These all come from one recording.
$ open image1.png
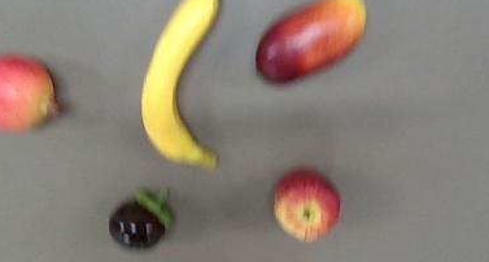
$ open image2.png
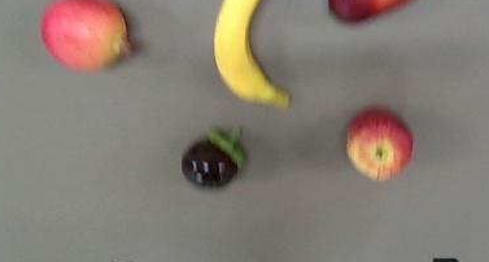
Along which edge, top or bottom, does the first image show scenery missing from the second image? Top
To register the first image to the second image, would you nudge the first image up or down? Up
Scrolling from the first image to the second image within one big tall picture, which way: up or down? Down
